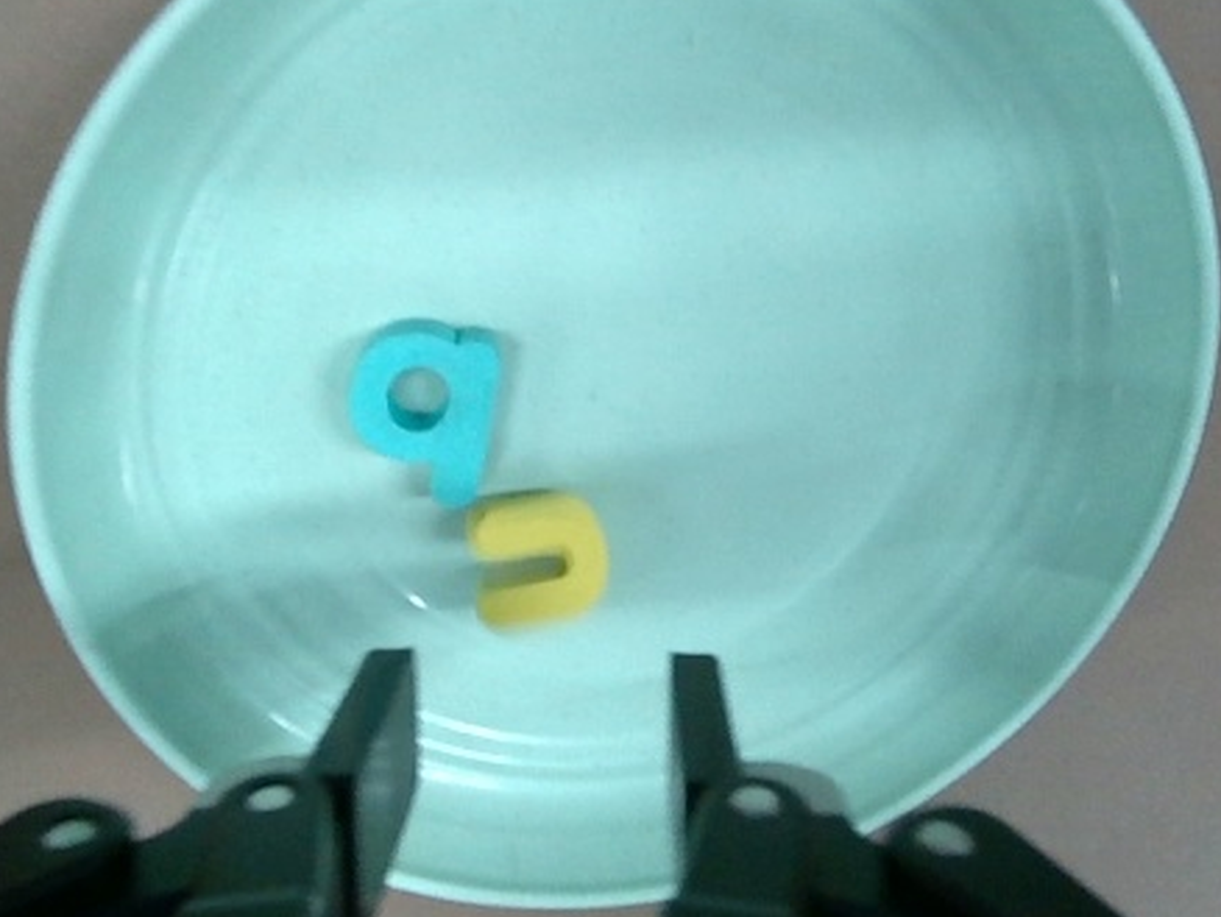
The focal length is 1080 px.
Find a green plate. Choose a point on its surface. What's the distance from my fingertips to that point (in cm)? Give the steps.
Where the fingertips would meet: pixel (546, 717), depth: about 16.4 cm
Green plate: pixel (834, 157), depth: about 18.6 cm
Ahead = object depth - fingertip depth = 18.6 - 16.4 = 2.2 cm
Right of the fingertips: about 4.8 cm
Down from the fingertips: about -8.9 cm
Distance = sqrt(ahead^2 + right^2 + down^2) = sqrt(2.2^2 + 4.8^2 + (-8.9)^2) = 10.3 cm
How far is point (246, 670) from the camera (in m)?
0.193
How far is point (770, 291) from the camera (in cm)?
19.3
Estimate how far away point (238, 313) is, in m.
0.175
